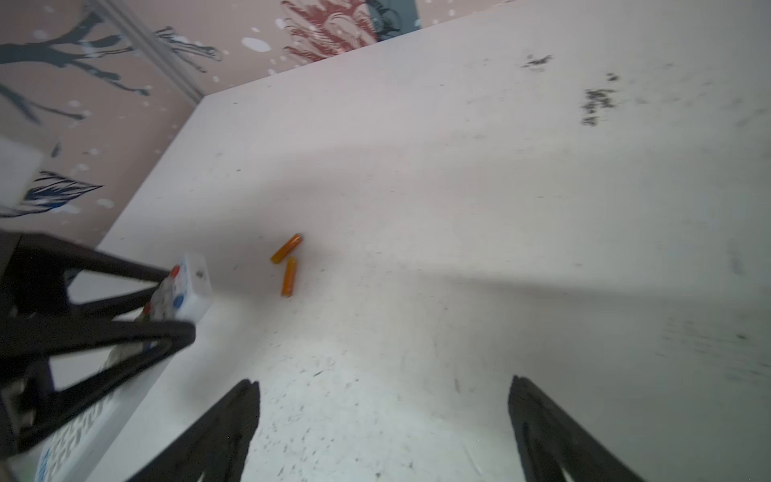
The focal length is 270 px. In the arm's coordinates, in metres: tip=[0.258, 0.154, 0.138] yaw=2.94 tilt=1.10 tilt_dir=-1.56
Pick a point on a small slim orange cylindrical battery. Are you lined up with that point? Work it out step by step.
Small slim orange cylindrical battery: pixel (277, 258)
Where the gripper would land if lowered straight down: (451, 409)
Error right in the picture ~ -0.180 m
Error up in the picture ~ 0.148 m
Picture right, in the arm's axes = (cos(yaw), sin(yaw)) = (cos(2.94), sin(2.94)) = (-0.980, 0.200)
Picture up, in the arm's axes = (-sin(yaw), cos(yaw)) = (-0.200, -0.980)
Move = error right * picture right + error up * picture up = -0.180 * (-0.980, 0.200) + 0.148 * (-0.200, -0.980) = (0.147, -0.181) m
Target = tip + move = (0.258, 0.154) + (0.147, -0.181) = (0.405, -0.027) m
Distance to move = sqrt(0.147**2 + (-0.181)**2) = 0.233 m
Lined up (within 0.02 m)? 0.233 >= 0.02, so no
